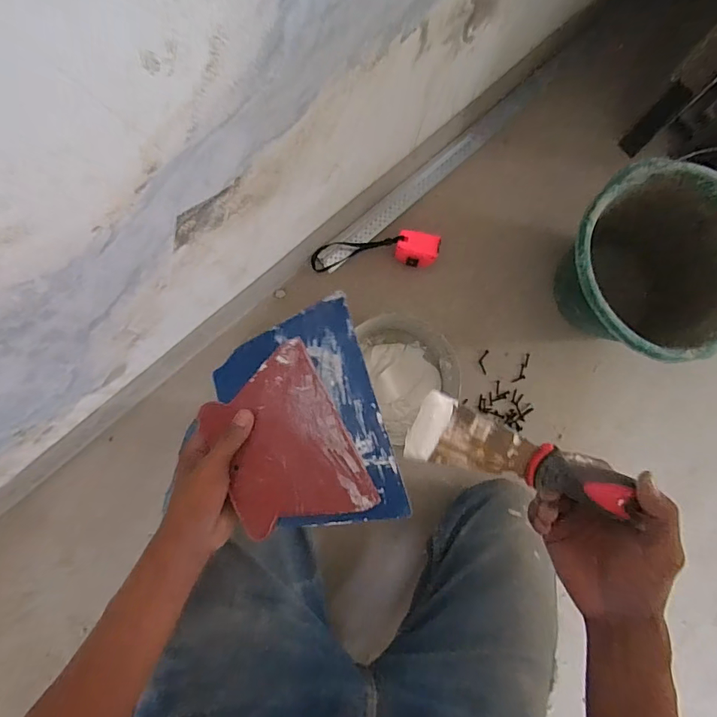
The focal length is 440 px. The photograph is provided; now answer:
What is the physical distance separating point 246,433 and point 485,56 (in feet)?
1.74

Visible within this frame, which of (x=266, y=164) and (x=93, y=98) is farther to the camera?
(x=266, y=164)

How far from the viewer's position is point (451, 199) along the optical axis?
75.4 centimetres

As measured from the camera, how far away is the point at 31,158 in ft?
0.70

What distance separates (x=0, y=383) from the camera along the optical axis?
360 mm

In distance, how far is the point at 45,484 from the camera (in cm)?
65.2

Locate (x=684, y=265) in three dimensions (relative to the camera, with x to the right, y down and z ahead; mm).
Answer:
(493, -140, 666)

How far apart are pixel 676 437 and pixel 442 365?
0.45m

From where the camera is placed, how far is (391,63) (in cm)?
39.3

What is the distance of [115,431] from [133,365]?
0.611 feet

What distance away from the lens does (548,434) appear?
2.385ft

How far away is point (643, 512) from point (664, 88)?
2.096 feet

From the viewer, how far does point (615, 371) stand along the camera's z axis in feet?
2.46

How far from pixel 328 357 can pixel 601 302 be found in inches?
15.01

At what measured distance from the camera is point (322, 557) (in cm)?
72.2

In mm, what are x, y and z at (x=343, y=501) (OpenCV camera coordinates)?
(-14, 130, 398)

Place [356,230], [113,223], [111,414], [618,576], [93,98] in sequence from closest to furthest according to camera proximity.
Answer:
[93,98] → [113,223] → [618,576] → [111,414] → [356,230]

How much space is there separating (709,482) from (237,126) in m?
0.91

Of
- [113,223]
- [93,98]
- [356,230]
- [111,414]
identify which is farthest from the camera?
[356,230]

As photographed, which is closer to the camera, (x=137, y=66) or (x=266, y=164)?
(x=137, y=66)

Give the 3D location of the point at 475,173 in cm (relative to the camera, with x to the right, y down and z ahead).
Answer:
(20.0, -31.5, 75.2)

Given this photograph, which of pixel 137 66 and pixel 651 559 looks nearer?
pixel 137 66

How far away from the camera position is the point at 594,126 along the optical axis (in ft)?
2.32
